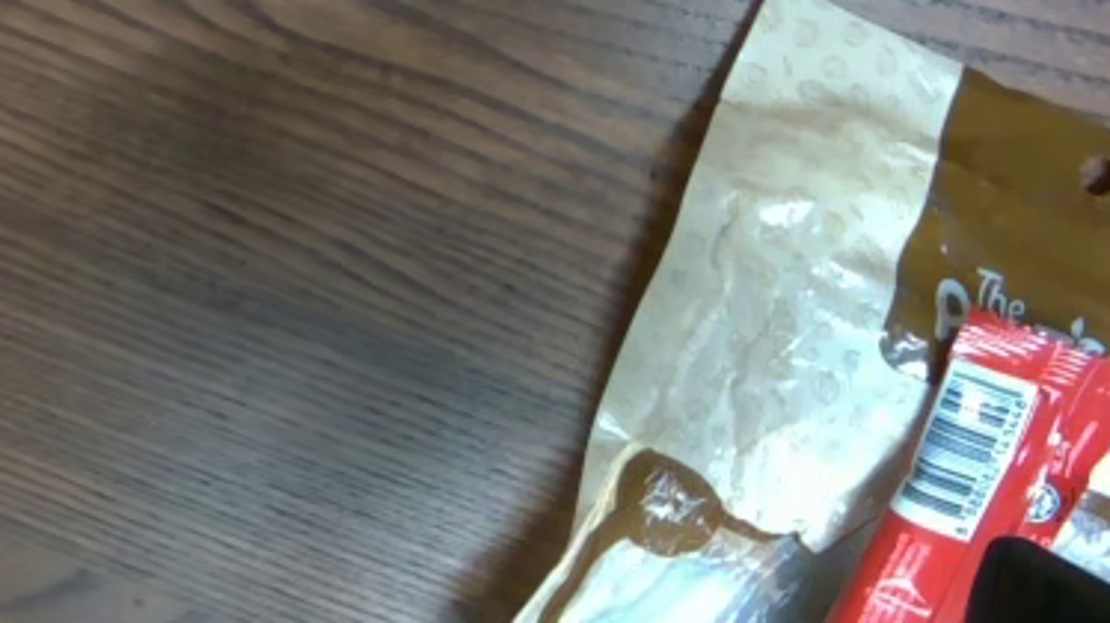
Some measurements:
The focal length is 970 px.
Operator: If you cropped rows off the bottom of the photo one at a time, which of the tan snack pouch or the barcode would disappear first?
Robot: the barcode
Operator: Is the barcode lost if only the left half of the frame is kept?
Robot: yes
